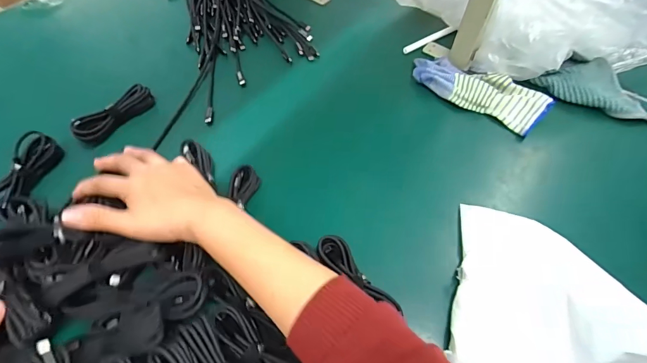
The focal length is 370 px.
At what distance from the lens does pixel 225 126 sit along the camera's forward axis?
512 millimetres

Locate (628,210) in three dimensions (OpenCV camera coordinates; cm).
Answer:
(37.5, 3.6, 46.0)

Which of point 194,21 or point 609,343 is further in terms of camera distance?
point 194,21

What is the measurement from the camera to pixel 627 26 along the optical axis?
0.436 metres

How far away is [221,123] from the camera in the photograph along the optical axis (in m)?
0.512

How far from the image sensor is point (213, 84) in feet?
1.794

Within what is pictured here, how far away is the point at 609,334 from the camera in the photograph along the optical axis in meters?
0.313

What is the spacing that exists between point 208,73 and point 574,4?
0.491m

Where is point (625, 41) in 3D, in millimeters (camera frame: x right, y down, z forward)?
(362, -168, 449)

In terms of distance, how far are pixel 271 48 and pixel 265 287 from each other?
410 mm

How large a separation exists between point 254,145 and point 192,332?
259 millimetres

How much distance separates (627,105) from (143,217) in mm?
618

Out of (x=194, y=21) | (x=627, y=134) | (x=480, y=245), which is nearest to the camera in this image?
(x=480, y=245)

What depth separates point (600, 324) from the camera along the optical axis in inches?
12.52

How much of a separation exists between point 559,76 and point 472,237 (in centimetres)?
30.9

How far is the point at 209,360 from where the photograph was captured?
1.014 ft

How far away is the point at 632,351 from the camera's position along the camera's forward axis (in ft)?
0.978

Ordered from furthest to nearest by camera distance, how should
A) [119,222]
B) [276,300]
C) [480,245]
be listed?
[480,245]
[119,222]
[276,300]

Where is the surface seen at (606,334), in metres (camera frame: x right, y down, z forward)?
(0.237, 0.129, 0.314)

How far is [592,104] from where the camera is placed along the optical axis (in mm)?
514

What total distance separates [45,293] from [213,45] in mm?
409

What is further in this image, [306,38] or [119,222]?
[306,38]

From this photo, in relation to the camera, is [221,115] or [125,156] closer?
[125,156]
